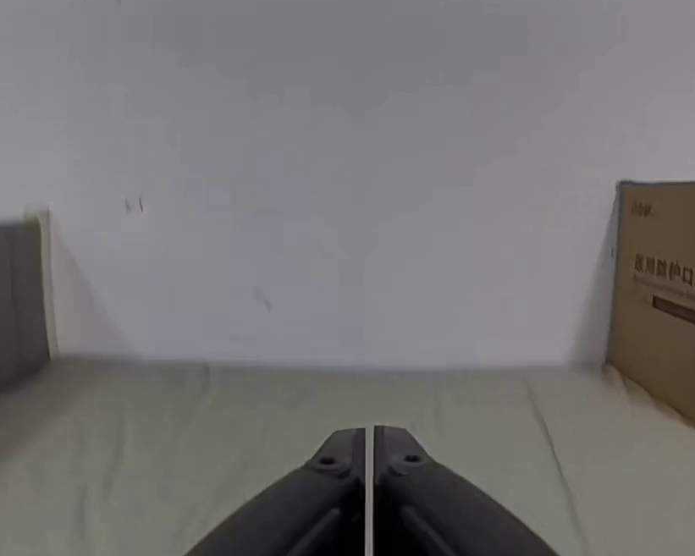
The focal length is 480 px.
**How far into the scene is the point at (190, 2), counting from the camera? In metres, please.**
1.033 m

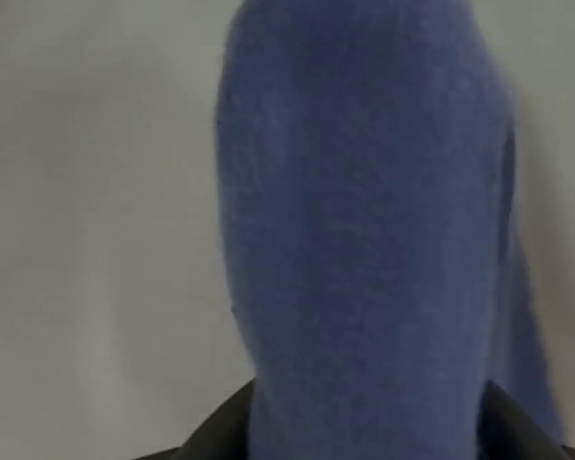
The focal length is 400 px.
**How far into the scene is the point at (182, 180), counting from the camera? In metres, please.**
0.220 m

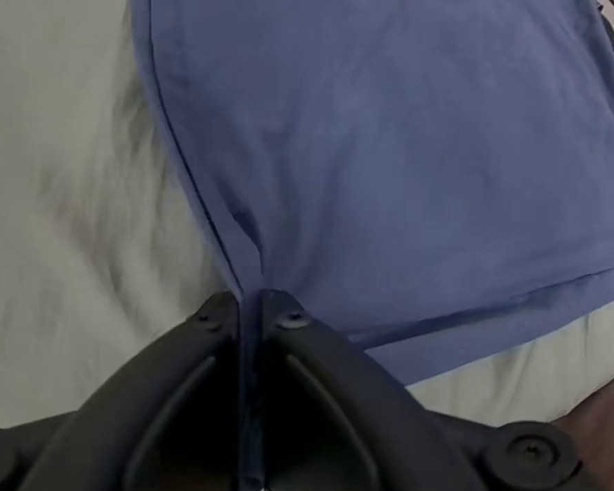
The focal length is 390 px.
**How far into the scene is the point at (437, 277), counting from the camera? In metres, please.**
0.207 m

